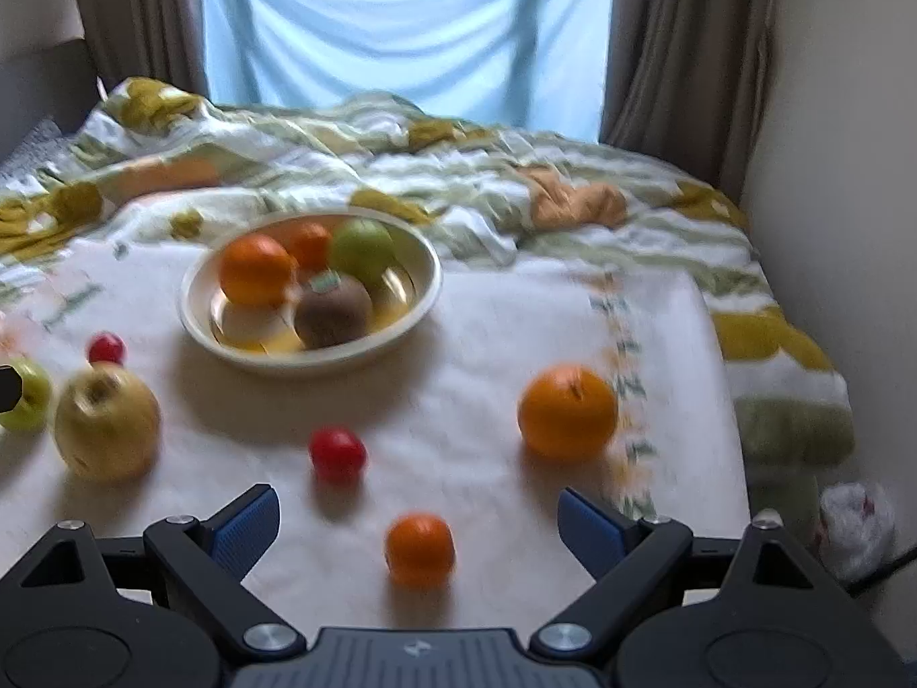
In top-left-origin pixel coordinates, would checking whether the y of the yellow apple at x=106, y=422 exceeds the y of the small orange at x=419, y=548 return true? no
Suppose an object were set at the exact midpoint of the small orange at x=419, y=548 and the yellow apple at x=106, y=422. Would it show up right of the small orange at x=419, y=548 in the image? no
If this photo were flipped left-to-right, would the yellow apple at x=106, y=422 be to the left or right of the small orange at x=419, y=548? right
